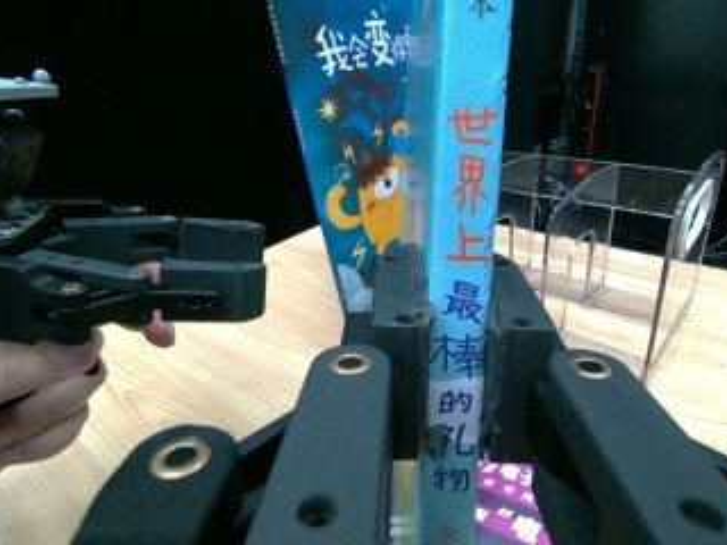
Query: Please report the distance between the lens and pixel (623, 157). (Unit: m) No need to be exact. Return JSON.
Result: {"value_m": 1.84}
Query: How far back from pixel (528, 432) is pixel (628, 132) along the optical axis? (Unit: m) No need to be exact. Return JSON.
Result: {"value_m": 1.71}
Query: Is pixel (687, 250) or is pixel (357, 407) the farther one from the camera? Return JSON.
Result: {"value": "pixel (687, 250)"}
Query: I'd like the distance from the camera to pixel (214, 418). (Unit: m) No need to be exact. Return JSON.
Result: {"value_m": 0.37}
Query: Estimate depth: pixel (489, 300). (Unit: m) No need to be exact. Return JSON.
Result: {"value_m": 0.08}
